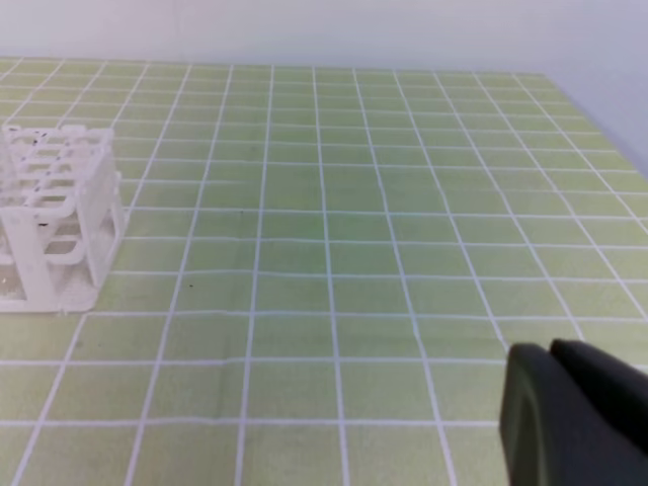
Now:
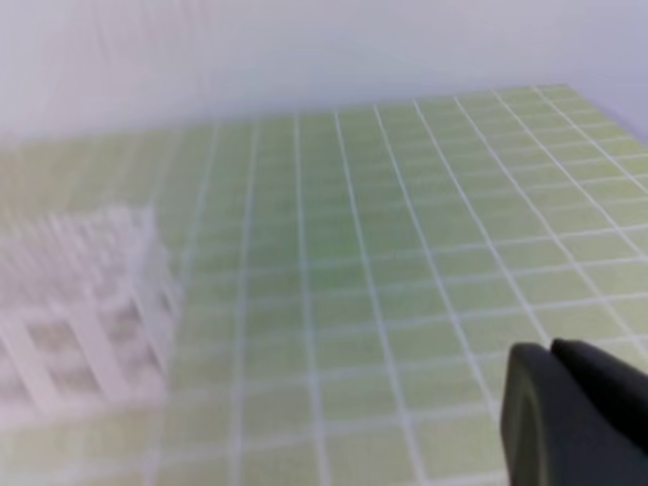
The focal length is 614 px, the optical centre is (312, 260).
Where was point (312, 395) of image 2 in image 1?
[250, 332]
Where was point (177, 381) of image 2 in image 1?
[111, 302]
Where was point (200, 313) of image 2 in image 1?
[146, 241]
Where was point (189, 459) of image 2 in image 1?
[113, 378]
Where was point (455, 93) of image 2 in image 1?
[436, 70]
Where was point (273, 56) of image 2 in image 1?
[259, 1]
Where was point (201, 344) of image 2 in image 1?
[142, 271]
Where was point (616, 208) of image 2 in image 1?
[576, 197]
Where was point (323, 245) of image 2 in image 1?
[283, 193]
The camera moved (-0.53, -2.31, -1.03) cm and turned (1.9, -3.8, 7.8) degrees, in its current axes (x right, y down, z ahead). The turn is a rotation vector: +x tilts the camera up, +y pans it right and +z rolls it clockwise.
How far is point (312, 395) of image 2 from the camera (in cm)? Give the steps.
In image 1: (250, 332)
Lens distortion: small
Without the rotation = (250, 332) rotated by (-1.9, 3.8, -7.8) degrees = (302, 357)
Parallax in y = 357 − 395 = -38 px
Pixels from centre = 357 − 260 = 97 px
Depth = (focal length × move down − pixels from centre × move ahead) / parallax = (614 × (-2.31) − 97 × (-1.03)) / (-38) = (-1418.34 − (-99.91)) / (-38) = -1318.43 / (-38) = 34.7 cm
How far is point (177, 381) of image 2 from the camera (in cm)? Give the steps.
In image 1: (111, 302)
Lens distortion: small
Without the rotation = (111, 302) rotated by (-1.9, 3.8, -7.8) degrees = (163, 345)
Parallax in y = 345 − 381 = -36 px
Pixels from centre = 345 − 260 = 85 px
Depth = (focal length × move down − pixels from centre × move ahead) / parallax = (614 × (-2.31) − 85 × (-1.03)) / (-36) = (-1418.34 − (-87.55)) / (-36) = -1330.79 / (-36) = 37.0 cm
